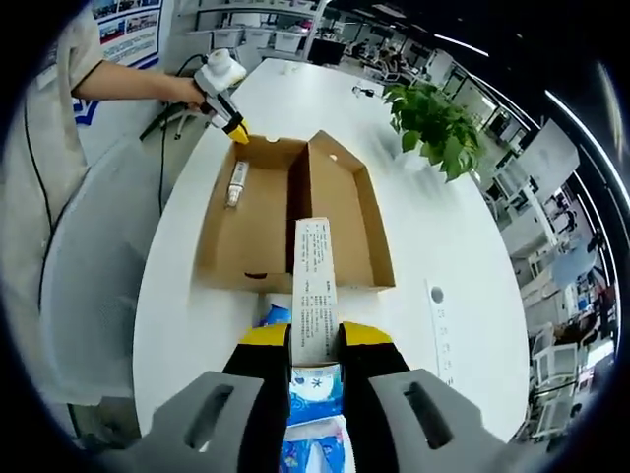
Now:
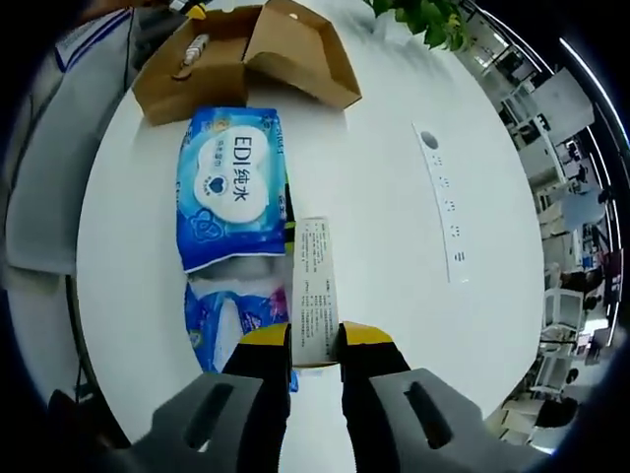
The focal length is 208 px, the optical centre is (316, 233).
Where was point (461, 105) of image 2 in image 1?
[464, 236]
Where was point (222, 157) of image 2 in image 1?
hidden
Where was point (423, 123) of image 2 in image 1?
[434, 279]
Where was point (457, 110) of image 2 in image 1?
[460, 245]
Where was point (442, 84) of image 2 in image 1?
[450, 215]
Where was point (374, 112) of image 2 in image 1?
[398, 282]
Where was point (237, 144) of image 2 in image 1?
hidden
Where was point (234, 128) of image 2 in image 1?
hidden
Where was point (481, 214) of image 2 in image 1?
[470, 342]
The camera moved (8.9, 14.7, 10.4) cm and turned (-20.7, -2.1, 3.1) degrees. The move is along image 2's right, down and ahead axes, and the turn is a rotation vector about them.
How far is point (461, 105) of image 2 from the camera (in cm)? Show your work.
Match in image 1: (464, 236)
Lens distortion: too large to triangulate
Depth by eye ≈ 39.3 cm
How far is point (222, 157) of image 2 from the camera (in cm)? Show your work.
Match in image 1: hidden, so can't triangulate
Depth by eye ≈ 18.2 cm
